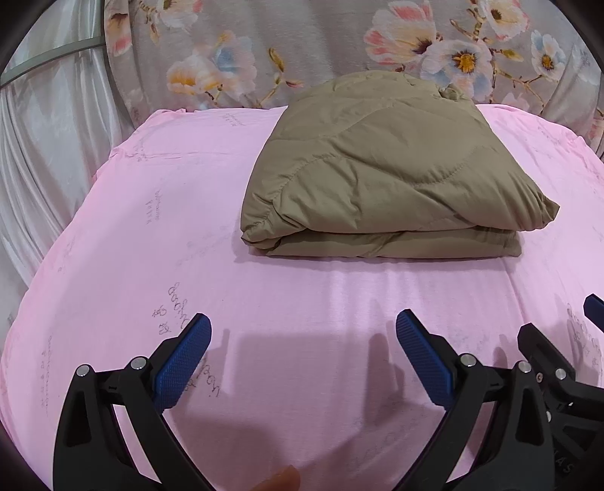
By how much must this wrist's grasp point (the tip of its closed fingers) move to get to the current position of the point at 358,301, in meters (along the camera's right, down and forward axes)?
(0.037, 0.002, 0.015)

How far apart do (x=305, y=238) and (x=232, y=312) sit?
7.5 centimetres

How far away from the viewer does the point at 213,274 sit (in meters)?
0.183

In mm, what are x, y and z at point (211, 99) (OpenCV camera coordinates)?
(-255, -412, 530)

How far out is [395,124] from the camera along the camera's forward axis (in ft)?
0.471

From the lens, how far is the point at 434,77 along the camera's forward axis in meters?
0.393

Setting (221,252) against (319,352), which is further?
(221,252)

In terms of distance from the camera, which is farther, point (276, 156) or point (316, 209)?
point (276, 156)

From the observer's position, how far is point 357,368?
11.5 centimetres

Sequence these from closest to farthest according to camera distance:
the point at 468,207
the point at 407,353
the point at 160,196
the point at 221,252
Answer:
the point at 407,353
the point at 468,207
the point at 221,252
the point at 160,196

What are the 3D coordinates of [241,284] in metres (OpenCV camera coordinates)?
(-0.046, 0.031, 0.172)

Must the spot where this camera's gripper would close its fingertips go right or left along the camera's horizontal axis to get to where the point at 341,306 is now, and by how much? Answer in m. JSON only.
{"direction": "right", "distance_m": 0.026}

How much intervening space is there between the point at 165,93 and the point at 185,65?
12.2 cm

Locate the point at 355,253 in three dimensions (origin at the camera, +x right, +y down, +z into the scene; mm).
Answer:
(37, 6, 161)

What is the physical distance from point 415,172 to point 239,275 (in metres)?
0.147

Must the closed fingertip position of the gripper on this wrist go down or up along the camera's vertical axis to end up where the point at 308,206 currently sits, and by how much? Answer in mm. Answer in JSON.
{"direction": "up", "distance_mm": 60}

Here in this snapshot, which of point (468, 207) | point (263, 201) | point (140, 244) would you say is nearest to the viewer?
point (468, 207)

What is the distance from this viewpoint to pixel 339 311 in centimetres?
14.3

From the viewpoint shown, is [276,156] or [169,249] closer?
[276,156]

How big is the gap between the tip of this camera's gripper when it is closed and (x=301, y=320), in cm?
1.9

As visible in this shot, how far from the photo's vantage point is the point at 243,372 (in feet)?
0.401

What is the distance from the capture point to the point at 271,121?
44.9 cm

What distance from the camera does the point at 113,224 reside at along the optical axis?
28.0 centimetres

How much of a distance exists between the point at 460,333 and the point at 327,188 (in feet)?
0.417

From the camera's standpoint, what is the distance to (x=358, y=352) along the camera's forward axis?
12.1cm

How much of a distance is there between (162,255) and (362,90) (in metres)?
0.277

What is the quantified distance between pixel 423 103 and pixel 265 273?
0.672 feet
